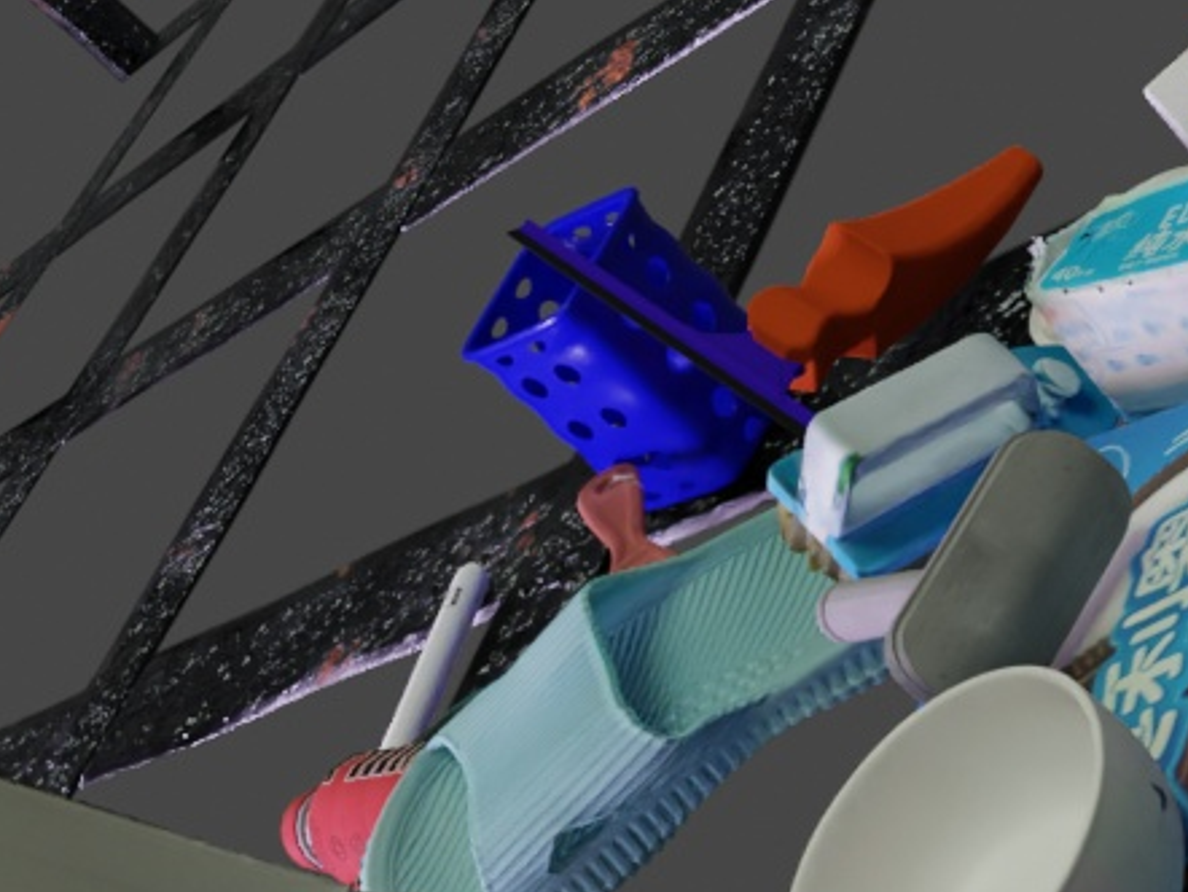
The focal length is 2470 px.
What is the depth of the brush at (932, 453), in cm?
83.1
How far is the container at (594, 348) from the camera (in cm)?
109.8
